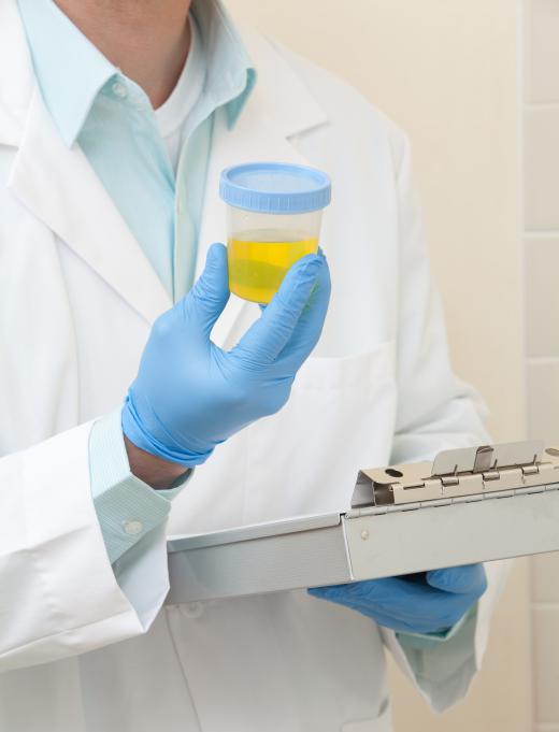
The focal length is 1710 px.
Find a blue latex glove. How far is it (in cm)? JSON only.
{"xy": [213, 375], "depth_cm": 105.3}
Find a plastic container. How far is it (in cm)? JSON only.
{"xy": [270, 223], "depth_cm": 101.6}
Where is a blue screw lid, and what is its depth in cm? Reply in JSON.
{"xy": [275, 188], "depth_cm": 108.9}
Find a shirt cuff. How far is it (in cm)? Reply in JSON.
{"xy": [123, 490], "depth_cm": 107.1}
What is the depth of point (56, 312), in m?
1.174
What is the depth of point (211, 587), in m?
1.110
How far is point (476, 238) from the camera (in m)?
1.628
